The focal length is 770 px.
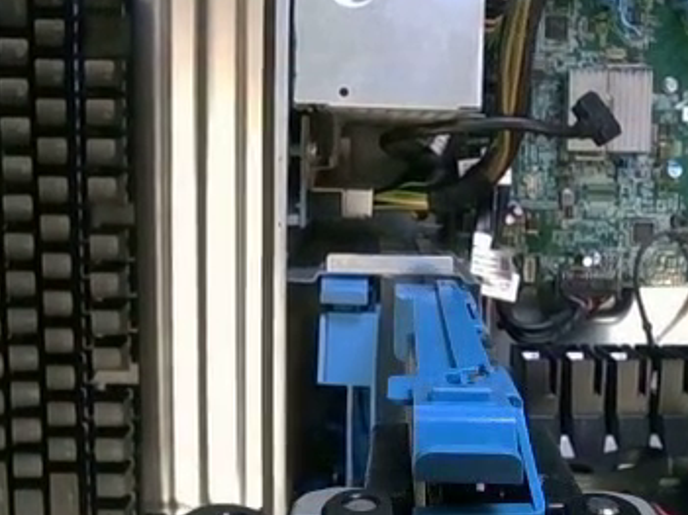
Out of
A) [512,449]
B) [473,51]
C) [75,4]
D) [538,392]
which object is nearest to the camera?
[512,449]

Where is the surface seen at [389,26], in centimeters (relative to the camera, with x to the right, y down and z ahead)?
(1.5, -7.6, 25.0)

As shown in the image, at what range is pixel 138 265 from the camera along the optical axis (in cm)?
42.1

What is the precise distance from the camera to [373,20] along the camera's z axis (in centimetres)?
25.0

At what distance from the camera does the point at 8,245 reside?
39.9 centimetres

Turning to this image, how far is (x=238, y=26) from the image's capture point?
413 millimetres

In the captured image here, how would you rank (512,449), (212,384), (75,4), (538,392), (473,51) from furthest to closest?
(212,384)
(75,4)
(538,392)
(473,51)
(512,449)

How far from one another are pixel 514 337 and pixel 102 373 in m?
0.22

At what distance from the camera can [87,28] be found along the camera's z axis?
1.281ft

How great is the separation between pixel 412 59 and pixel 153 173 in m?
0.21

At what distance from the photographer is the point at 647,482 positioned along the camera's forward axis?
33.4 cm

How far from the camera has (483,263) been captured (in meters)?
0.35

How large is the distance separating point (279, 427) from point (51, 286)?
19.1cm

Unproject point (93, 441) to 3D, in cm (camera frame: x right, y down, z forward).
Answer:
(-13.0, 9.6, 41.6)

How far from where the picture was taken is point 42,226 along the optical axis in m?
0.40

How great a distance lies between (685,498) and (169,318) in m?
0.28

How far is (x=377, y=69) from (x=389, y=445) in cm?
14.6

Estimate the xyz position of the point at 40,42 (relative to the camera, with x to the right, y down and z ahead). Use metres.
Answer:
(-0.148, -0.105, 0.383)

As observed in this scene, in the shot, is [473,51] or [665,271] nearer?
[473,51]

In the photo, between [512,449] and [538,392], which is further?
[538,392]

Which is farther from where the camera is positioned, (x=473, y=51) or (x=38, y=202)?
(x=38, y=202)

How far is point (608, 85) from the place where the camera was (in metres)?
0.39

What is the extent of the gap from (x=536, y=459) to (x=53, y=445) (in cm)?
33.7
